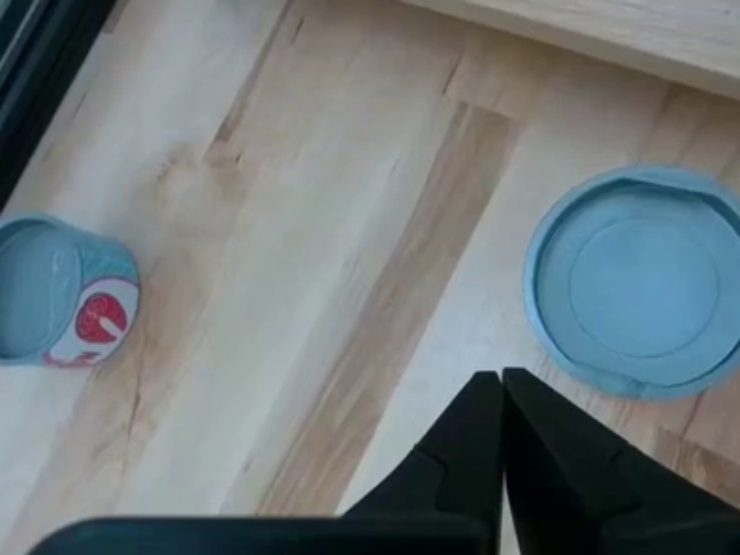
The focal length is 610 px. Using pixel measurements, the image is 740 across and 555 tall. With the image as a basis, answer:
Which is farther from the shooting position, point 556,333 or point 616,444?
point 556,333

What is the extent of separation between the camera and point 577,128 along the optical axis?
0.229 metres

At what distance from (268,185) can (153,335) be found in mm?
83

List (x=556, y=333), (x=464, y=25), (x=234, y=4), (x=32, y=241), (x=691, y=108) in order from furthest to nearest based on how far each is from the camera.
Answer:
(x=234, y=4) → (x=32, y=241) → (x=464, y=25) → (x=691, y=108) → (x=556, y=333)

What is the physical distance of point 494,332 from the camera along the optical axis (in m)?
0.225

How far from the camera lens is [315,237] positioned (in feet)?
0.853

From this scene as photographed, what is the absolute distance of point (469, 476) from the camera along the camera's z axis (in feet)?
0.212

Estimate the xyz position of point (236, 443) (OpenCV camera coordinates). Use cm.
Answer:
(-5.4, 6.8, 25.4)

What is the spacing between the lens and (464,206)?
0.239 meters

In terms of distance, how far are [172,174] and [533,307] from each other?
194 millimetres

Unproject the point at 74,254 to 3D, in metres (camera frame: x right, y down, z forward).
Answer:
(-0.119, -0.009, 0.262)

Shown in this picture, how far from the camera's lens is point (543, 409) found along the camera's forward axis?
0.273 feet

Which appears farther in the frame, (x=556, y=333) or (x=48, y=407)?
(x=48, y=407)

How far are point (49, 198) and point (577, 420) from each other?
30.7cm

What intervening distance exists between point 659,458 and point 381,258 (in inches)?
5.00

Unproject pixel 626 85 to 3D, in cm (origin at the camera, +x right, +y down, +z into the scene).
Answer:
(9.8, -7.4, 22.5)

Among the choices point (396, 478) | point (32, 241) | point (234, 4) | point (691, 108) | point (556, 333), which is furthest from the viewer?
point (234, 4)

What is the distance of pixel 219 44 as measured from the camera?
30.0 cm

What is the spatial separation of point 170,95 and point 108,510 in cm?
19.0

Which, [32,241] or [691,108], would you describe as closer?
[691,108]

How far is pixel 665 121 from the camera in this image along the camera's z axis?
0.217 metres

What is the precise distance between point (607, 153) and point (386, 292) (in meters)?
0.100

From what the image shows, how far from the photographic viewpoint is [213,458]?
0.841ft
